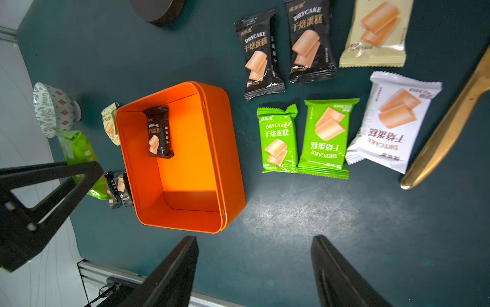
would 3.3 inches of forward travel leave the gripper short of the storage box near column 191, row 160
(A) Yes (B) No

A

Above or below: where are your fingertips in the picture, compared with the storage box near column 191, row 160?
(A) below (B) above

A

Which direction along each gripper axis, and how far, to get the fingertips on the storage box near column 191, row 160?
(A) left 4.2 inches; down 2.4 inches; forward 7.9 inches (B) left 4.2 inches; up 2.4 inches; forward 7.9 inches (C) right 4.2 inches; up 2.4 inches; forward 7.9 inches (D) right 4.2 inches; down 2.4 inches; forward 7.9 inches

A

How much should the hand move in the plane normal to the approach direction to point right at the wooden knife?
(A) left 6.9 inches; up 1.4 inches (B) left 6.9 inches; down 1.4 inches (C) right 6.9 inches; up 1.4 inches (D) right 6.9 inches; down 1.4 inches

C

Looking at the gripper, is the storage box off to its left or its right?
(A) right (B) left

B

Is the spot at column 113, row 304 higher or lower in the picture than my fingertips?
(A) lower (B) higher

A

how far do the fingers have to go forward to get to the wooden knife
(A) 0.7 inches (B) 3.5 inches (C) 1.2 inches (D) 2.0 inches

B

